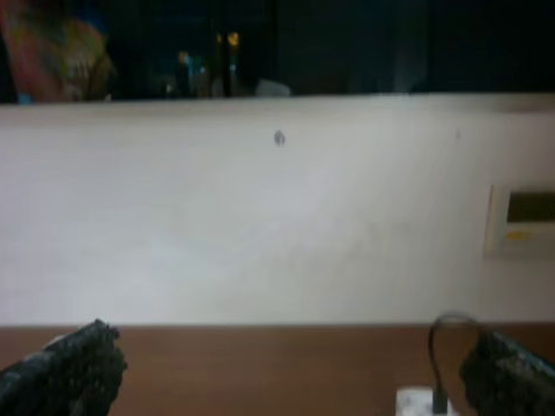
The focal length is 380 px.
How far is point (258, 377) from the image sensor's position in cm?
55.9

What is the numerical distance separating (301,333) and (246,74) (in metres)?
0.447

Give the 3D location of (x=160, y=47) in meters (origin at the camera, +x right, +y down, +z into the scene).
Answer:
(-0.186, -0.255, 0.604)

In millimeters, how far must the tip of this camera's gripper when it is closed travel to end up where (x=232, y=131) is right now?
525

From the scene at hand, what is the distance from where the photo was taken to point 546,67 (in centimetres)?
57.1

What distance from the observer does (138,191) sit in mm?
627

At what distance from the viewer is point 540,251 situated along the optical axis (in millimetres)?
610

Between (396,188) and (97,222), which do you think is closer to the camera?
(396,188)

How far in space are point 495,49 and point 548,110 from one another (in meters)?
0.127

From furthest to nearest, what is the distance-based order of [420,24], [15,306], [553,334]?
[15,306] → [553,334] → [420,24]

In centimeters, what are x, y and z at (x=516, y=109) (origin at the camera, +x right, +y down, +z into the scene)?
(37.4, -15.5, 56.4)

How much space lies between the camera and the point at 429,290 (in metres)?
0.652

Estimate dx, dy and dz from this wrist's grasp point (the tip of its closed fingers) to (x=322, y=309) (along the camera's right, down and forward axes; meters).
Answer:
(0.077, 0.148, 0.580)

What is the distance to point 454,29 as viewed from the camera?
1.856ft

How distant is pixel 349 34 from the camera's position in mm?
579

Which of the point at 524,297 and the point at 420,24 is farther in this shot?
the point at 524,297

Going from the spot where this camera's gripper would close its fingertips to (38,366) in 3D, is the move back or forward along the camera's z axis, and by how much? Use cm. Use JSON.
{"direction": "back", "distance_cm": 2.3}

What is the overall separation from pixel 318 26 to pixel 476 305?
0.552 m

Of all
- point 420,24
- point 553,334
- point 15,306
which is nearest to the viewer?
point 420,24

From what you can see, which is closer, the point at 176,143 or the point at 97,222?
the point at 176,143

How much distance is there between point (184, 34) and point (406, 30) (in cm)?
34.9

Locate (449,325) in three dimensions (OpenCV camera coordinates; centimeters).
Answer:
(31.0, 21.1, 65.9)

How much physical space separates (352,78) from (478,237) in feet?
1.118

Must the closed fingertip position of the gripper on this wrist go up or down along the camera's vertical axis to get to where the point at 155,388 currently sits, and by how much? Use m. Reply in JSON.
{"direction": "down", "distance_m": 0.226}

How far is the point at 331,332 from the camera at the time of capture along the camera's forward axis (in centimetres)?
65.6

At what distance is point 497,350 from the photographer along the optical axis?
0.261 ft

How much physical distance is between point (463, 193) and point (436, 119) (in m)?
0.131
